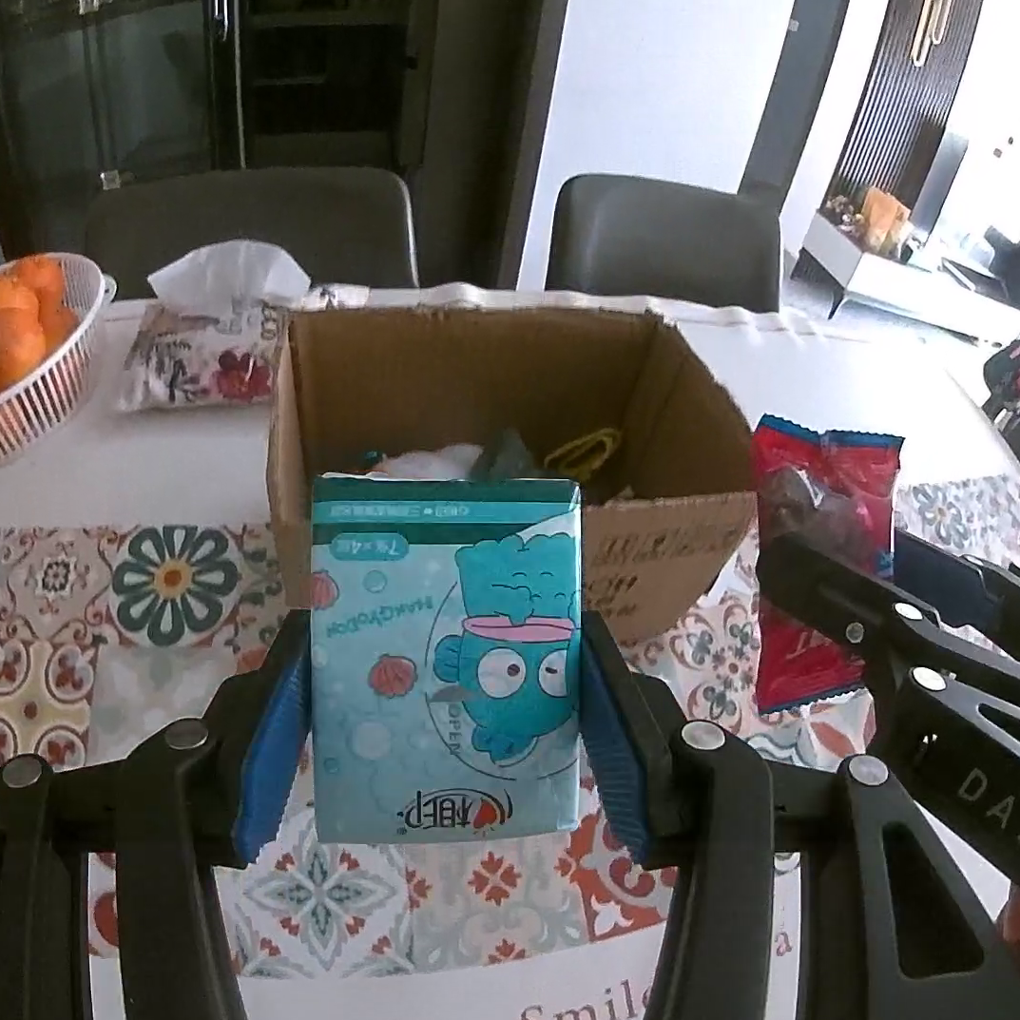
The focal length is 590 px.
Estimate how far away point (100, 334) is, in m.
0.52
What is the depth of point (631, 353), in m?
0.36
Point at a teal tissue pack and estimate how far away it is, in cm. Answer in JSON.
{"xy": [447, 592], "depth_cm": 10.4}
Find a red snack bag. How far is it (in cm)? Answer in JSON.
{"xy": [827, 489], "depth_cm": 13.4}
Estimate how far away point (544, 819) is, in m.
0.10
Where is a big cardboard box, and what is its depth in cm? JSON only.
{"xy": [362, 377], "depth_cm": 34.5}
